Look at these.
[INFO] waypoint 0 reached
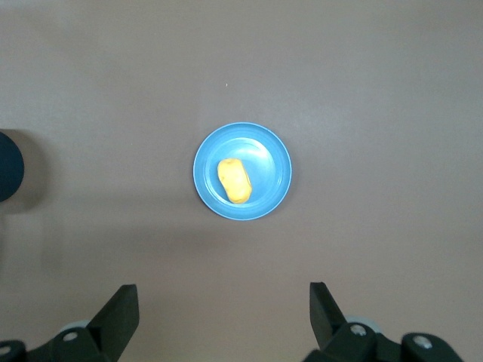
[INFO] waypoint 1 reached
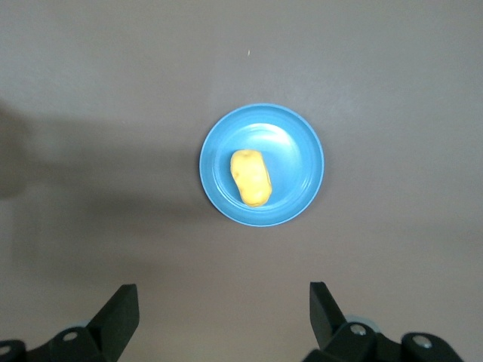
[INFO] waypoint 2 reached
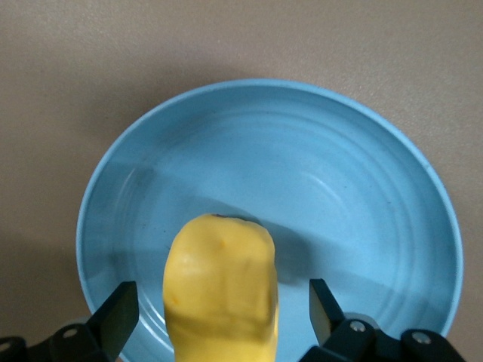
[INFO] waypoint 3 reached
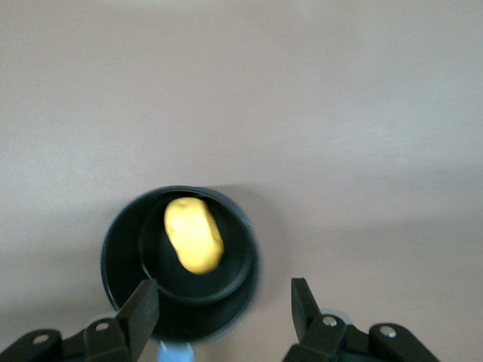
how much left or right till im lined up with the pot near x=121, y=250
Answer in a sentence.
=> That's 0.128 m to the left.
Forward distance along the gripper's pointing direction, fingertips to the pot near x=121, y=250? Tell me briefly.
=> About 0.169 m.
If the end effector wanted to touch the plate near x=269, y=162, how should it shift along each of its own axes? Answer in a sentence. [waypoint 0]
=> The move is 0.067 m to the right, 0.049 m up and 0.436 m forward.
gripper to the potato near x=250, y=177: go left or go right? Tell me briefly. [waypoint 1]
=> Going by the photo, right.
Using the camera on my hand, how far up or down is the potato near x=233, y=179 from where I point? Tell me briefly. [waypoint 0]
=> Looks like 0.019 m up.
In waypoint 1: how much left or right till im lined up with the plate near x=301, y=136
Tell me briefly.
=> Should be 0.104 m to the right.
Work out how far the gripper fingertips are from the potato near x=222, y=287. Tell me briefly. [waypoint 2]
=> Estimated at 0.036 m.
